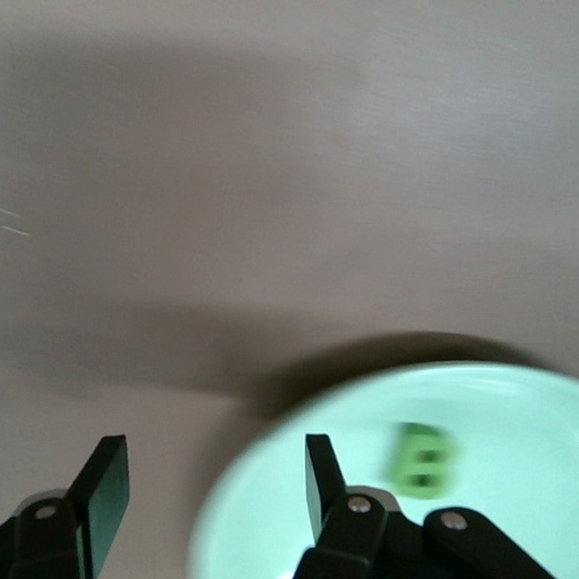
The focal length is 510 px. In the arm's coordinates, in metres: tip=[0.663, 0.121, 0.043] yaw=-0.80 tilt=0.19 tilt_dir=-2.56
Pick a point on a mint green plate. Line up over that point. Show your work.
Mint green plate: at (560, 460)
Going straight down, the gripper lands at: (224, 388)
Error right in the picture ≈ 0.138 m
Error up in the picture ≈ -0.031 m
Picture right, in the arm's axes = (cos(yaw), sin(yaw)) = (cos(-0.80), sin(-0.80)) = (0.697, -0.717)
Picture up, in the arm's axes = (-sin(yaw), cos(yaw)) = (0.717, 0.697)
Move = error right × picture right + error up × picture up = 0.138 × (0.697, -0.717) + (-0.031) × (0.717, 0.697) = (0.074, -0.121) m
Goal = tip + move = (0.663, 0.121) + (0.074, -0.121) = (0.737, 0.000) m
Length of the move = √(0.074² + (-0.121)²) = 0.142 m
Lined up to begin with (within 0.02 m)? 0.142 ≥ 0.02, so no
